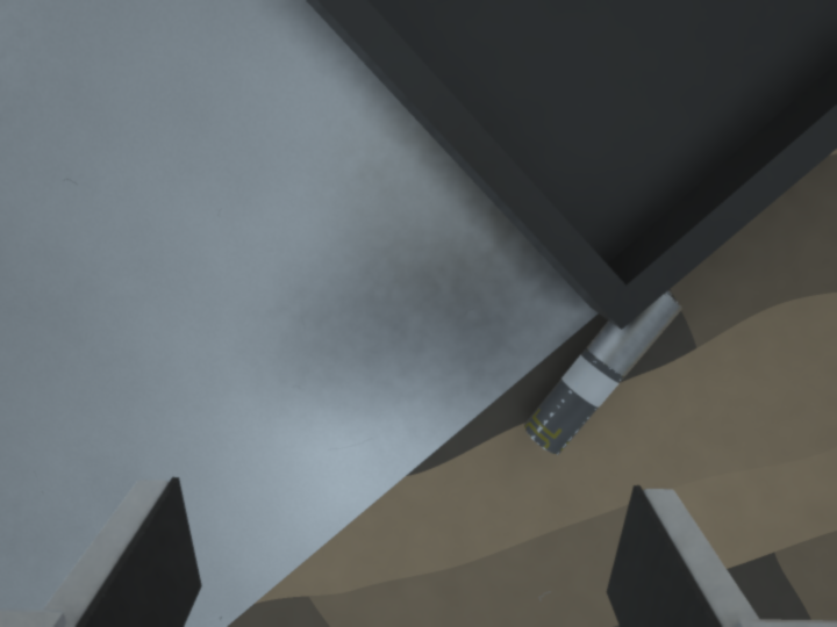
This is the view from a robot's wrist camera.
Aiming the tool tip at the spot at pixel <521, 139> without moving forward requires one inch to the right and two inches up.
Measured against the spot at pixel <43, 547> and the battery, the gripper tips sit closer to the battery.
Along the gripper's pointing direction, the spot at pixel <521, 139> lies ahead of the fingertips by two inches.
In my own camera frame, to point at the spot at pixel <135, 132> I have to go up.
